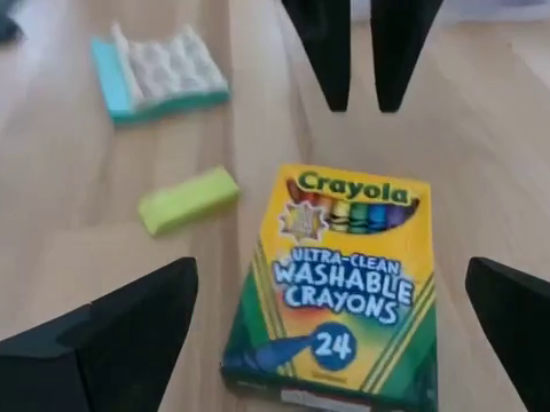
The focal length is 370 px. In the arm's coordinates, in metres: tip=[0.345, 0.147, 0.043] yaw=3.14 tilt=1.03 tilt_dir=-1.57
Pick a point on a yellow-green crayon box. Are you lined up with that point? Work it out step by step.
Yellow-green crayon box: pixel (331, 347)
Going straight down, the gripper lands at: (326, 311)
Error right in the image ≈ 0.001 m
Error up in the image ≈ -0.012 m
Image right, in the arm's axes = (cos(yaw), sin(yaw)) = (cos(3.14), sin(3.14)) = (-1.000, 0.002)
Image up, in the arm's axes = (-sin(yaw), cos(yaw)) = (-0.002, -1.000)
Move = error right * image right + error up * image up = 0.001 * (-1.000, 0.002) + (-0.012) * (-0.002, -1.000) = (-0.001, 0.012) m
Target = tip + move = (0.345, 0.147) + (-0.001, 0.012) = (0.344, 0.159) m
Distance to move = sqrt((-0.001)^2 + 0.012^2) = 0.012 m
Lined up (within 0.02 m)? 0.012 < 0.02, so yes
